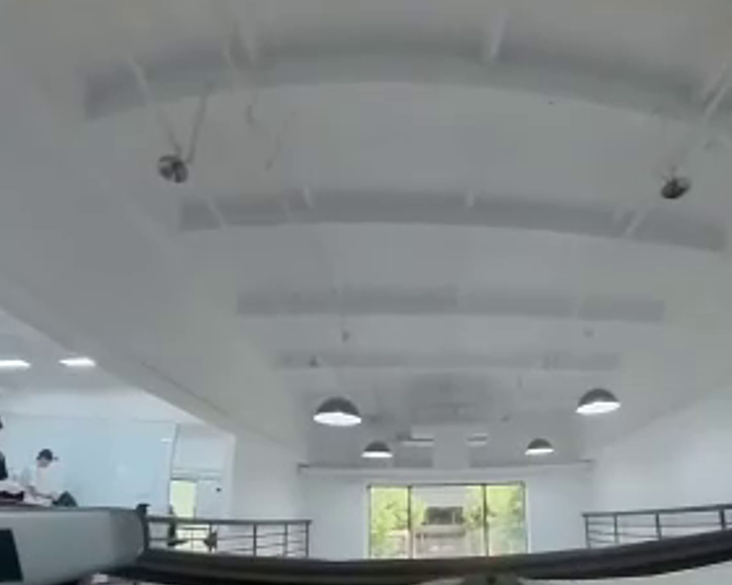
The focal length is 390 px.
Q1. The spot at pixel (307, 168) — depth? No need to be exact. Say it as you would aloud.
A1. three hundred thirty-seven centimetres

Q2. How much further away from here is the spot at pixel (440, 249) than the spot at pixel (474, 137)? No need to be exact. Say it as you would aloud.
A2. one hundred eight centimetres

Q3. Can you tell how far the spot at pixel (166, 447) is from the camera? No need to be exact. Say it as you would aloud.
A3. five hundred fifty-seven centimetres

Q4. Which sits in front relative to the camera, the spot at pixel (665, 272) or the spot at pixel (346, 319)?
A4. the spot at pixel (665, 272)

